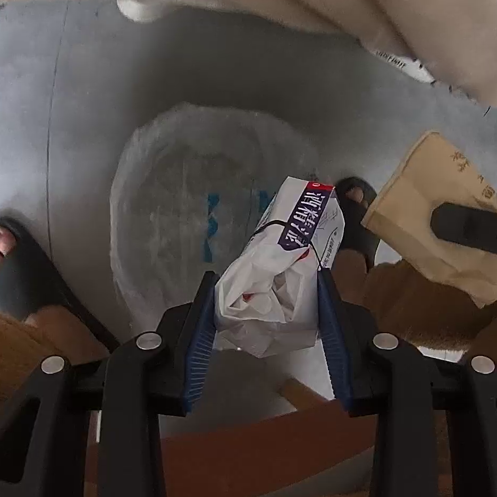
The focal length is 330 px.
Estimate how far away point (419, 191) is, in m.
0.152
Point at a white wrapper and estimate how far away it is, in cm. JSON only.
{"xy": [284, 271], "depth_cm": 10.9}
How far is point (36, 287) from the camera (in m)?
0.314
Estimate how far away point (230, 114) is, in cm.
32.6
